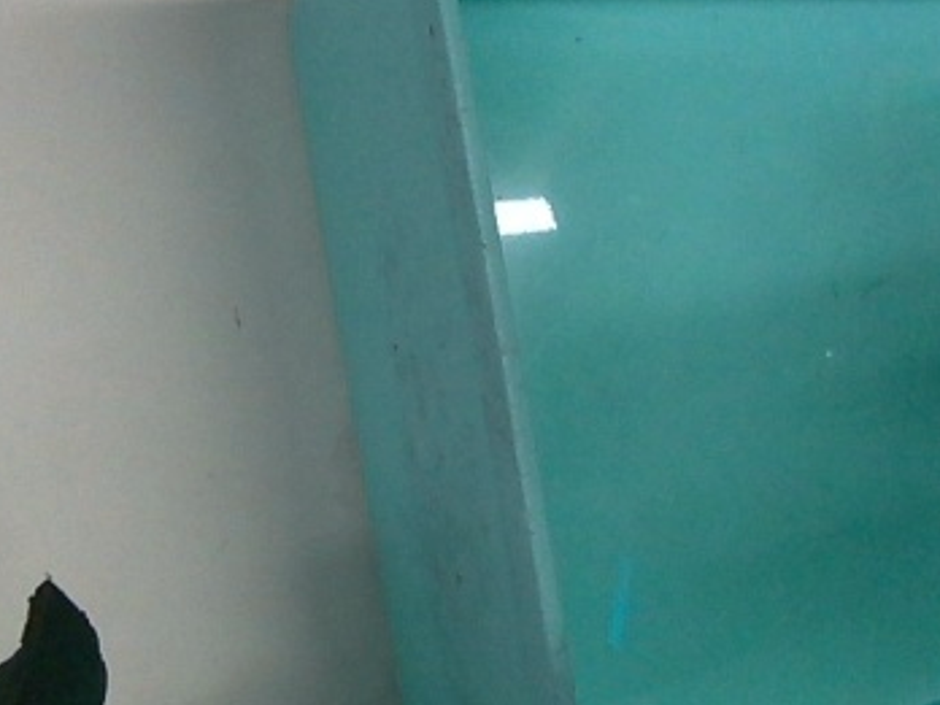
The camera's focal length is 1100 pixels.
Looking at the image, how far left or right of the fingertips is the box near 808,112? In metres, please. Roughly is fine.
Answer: right by 0.09 metres
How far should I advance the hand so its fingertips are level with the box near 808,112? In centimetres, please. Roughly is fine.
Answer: 23 centimetres
